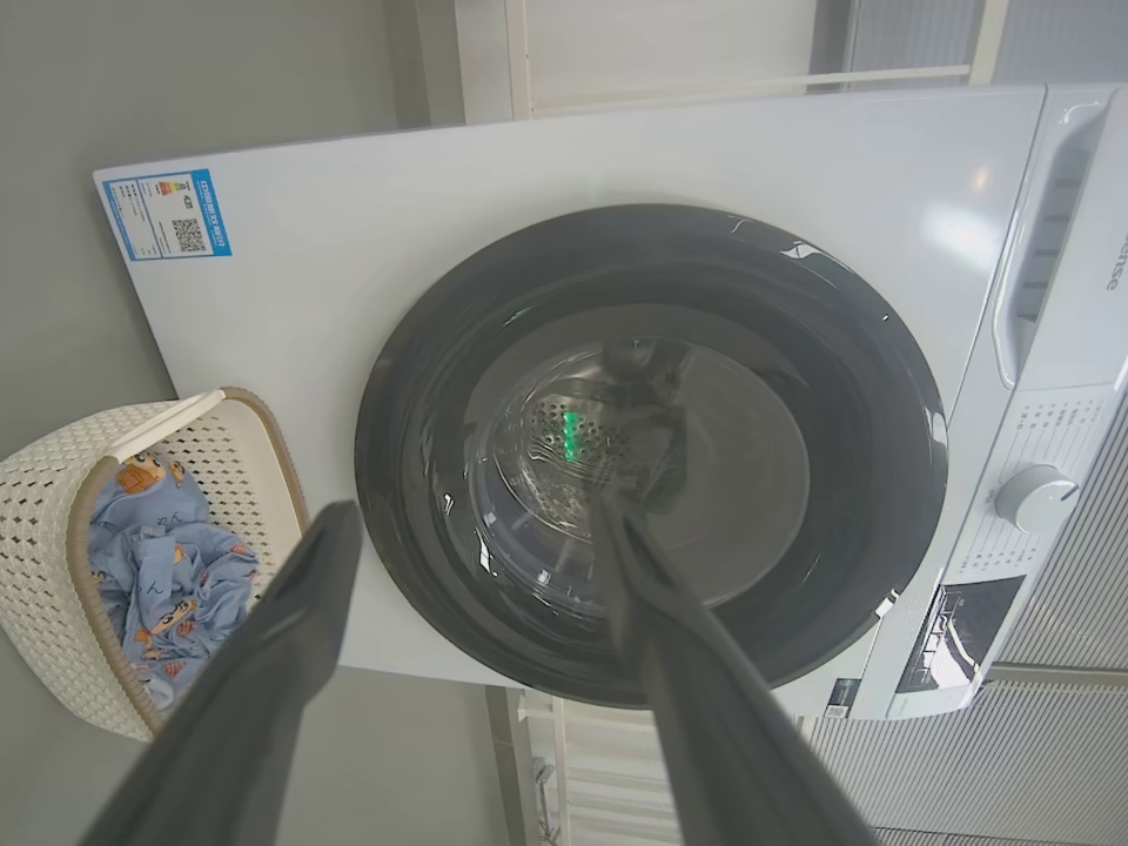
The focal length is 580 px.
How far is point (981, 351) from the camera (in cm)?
39.0
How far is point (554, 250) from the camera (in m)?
0.396
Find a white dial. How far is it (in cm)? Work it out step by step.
Pixel: (1032, 496)
Endpoints: (1015, 525), (1058, 469)
Size in the image = sqrt((1058 - 1015)**2 + (525 - 469)**2) = 71 px
True size ~ 5.2 cm
Depth = focal length * true size / size in the image = 580 * 5.2 / 71 = 42.5 cm
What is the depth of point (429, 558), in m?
0.543
